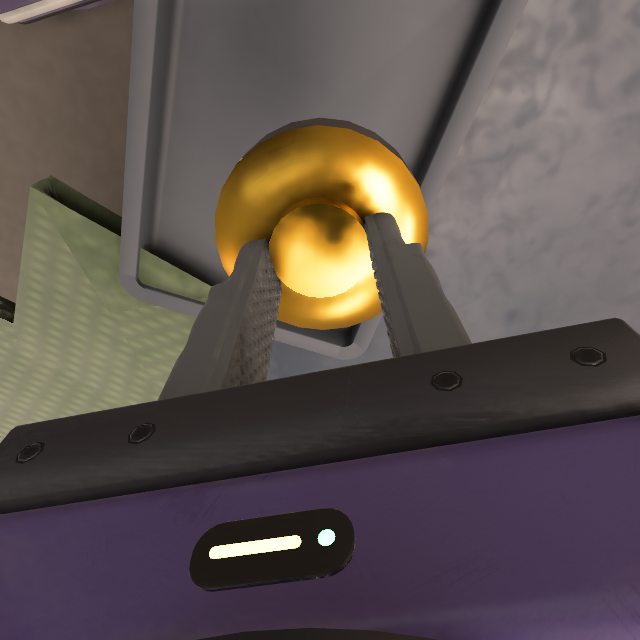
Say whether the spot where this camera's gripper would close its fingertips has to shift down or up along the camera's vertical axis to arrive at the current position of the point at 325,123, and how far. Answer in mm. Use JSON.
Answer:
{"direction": "up", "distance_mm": 48}

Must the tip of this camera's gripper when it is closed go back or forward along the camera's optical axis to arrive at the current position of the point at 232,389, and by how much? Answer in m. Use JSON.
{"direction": "back", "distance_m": 0.105}

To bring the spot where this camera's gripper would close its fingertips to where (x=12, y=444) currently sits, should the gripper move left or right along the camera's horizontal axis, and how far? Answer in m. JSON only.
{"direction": "left", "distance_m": 0.056}

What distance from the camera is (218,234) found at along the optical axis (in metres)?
0.19

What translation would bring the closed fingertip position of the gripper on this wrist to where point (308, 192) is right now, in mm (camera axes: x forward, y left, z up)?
(-12, 5, 22)

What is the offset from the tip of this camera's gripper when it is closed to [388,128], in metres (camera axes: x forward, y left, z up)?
(0.172, -0.054, 0.125)

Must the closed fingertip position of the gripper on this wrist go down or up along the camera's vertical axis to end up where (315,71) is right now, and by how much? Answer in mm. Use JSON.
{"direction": "up", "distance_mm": 161}

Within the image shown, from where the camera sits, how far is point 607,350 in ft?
0.22

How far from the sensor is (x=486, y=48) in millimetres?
295

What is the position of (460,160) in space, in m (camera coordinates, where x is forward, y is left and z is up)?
(0.368, -0.116, 0.131)

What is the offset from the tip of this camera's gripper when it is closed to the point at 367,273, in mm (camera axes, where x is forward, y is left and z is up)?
(5, -20, -7)

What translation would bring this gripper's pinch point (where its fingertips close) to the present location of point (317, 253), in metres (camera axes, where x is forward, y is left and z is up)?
(-0.007, 0.002, -0.001)

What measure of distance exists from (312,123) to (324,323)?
8.5cm

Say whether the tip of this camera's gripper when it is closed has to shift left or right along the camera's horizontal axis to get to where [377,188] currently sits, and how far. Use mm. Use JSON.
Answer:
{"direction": "right", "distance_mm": 21}

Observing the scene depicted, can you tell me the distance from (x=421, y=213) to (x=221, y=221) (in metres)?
0.08

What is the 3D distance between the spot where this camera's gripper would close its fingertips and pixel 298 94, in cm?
22.1

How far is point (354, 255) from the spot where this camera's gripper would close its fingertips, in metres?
0.01

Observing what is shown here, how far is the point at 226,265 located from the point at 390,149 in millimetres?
83

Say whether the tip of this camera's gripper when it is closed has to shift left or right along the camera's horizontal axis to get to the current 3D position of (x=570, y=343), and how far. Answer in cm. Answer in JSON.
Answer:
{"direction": "right", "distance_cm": 3.8}

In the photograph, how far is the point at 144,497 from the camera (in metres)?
0.06
